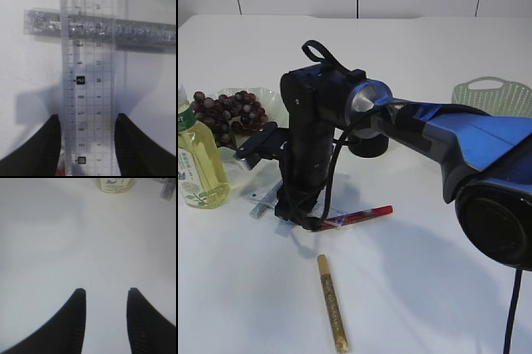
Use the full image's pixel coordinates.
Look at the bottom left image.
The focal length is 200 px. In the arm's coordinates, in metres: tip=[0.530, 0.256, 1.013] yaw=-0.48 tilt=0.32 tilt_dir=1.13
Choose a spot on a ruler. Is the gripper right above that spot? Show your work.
Ruler: pixel (174, 178)
Where the gripper would land: (106, 260)
Gap right in the image ~ 0.117 m
Gap up in the image ~ 0.145 m
Image right, in the arm's axes = (cos(yaw), sin(yaw)) = (cos(-0.48), sin(-0.48)) = (0.887, -0.462)
Image up, in the arm's axes = (-sin(yaw), cos(yaw)) = (0.462, 0.887)
Move = gap right * image right + gap up * image up = 0.117 * (0.887, -0.462) + 0.145 * (0.462, 0.887) = (0.171, 0.075) m
New position = tip + move = (0.530, 0.256) + (0.171, 0.075) = (0.701, 0.331) m
Distance to move = sqrt(0.171**2 + 0.075**2) = 0.187 m
Lined up (within 0.02 m)? 0.187 >= 0.02, so no
